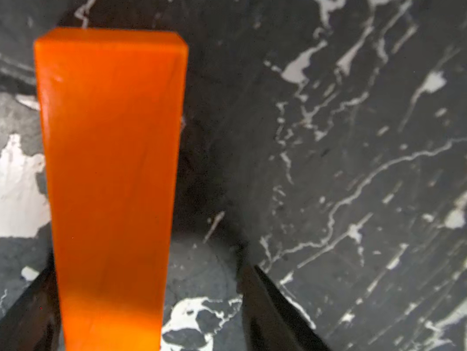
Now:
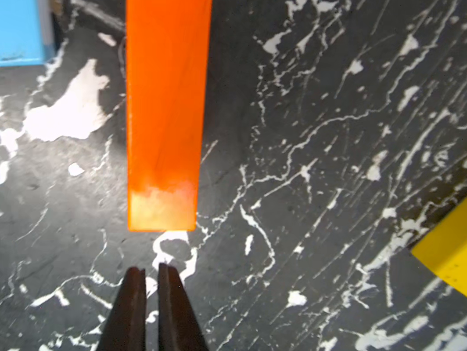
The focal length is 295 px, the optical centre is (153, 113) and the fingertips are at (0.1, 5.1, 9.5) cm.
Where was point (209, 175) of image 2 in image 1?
[215, 255]
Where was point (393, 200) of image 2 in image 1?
out of view
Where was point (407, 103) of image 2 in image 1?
out of view
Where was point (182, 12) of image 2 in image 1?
[130, 73]
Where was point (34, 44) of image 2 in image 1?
out of view
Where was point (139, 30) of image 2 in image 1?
[59, 108]
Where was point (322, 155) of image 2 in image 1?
[380, 209]
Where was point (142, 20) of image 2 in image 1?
[64, 90]
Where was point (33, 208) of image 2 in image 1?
out of view
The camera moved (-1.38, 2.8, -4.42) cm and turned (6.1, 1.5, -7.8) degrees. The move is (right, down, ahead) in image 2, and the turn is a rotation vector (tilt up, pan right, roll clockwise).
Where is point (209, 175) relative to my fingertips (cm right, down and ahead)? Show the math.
In image 1: (215, 255)
Lens distortion: small
With the camera's turn undone = (215, 255) rotated by (-6.1, -1.5, 7.8) degrees = (187, 302)
Shift in y = 302 − 175 = 127 px
Pixels from centre = 302 − 113 = 189 px
Depth = (focal length × move down − pixels from centre × move ahead) / shift = (295 × 2.8 − 189 × (-4.42)) / 127 = (826 − (-835.38)) / 127 = 1661.38 / 127 = 13.1 cm
Right of the camera ≈ 2.5 cm
Down from the camera ≈ 2.6 cm
Offset = (right, down, depth) − fingertips = (2.5, 2.6, 13.1) − (0.1, 5.1, 9.5) = (2.4, -2.5, 3.6) cm
Would closing now pinch that exact spot? no
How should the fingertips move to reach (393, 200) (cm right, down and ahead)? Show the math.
In image 1: out of view, so can't triangulate
Depth ≈ 14.0 cm
Right of the camera ≈ 11.4 cm
Down from the camera ≈ 3.9 cm
Offset = (right, down, depth) − fingertips = (11.4, 3.9, 14.0) − (0.1, 5.1, 9.5) = (11.3, -1.2, 4.5) cm
Would closing now pinch that exact spot? no
